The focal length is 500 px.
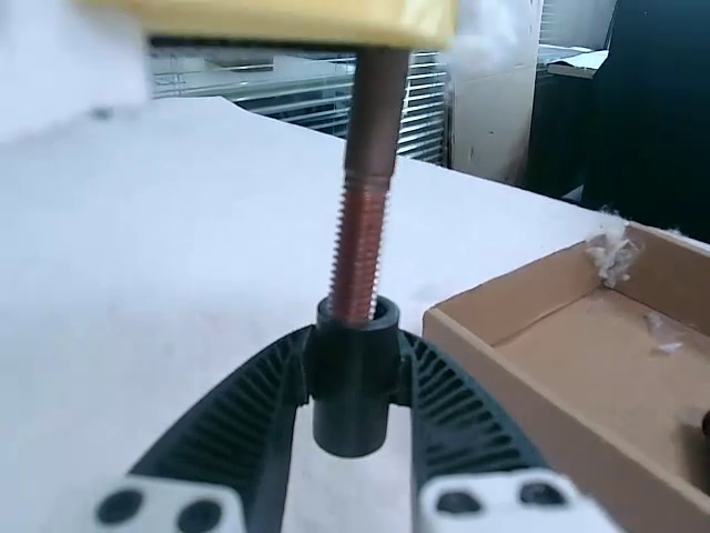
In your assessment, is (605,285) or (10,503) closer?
(10,503)

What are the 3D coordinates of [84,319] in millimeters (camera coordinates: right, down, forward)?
(-141, 26, 251)

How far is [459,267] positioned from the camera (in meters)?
0.314

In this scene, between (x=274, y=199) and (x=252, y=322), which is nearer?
(x=252, y=322)

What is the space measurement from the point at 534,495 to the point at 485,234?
29.1cm

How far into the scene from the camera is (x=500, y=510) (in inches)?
2.85

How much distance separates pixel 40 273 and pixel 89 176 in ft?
0.559

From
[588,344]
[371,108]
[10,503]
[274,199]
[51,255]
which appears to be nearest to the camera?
[371,108]

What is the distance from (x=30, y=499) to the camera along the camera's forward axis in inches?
6.43

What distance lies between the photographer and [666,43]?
44.4cm

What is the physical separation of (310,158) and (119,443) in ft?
1.212

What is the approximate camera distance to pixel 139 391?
211 mm

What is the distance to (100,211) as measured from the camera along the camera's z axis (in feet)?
1.198

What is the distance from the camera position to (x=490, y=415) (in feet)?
0.313

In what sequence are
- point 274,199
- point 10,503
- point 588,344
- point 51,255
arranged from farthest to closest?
point 274,199, point 51,255, point 588,344, point 10,503

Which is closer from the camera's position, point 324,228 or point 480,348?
point 480,348

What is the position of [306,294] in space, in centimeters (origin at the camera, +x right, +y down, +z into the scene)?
(-3.4, 1.6, 28.4)

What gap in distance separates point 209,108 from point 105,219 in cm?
37.9

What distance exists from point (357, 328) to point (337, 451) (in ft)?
0.109

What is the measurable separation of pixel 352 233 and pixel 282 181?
1.158 feet

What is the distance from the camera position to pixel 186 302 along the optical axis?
270mm

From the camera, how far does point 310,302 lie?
27.7 centimetres

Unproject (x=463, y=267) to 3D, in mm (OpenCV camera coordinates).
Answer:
(61, 0, 314)
